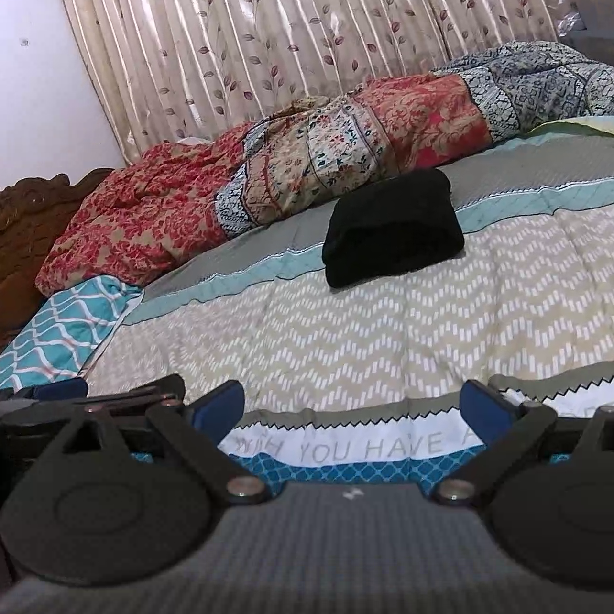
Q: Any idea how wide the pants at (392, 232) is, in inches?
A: 7.3 inches
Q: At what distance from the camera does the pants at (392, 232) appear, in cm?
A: 45.4 centimetres
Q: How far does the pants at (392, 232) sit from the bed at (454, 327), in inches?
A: 6.4 inches
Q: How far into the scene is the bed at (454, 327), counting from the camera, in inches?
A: 13.9 inches
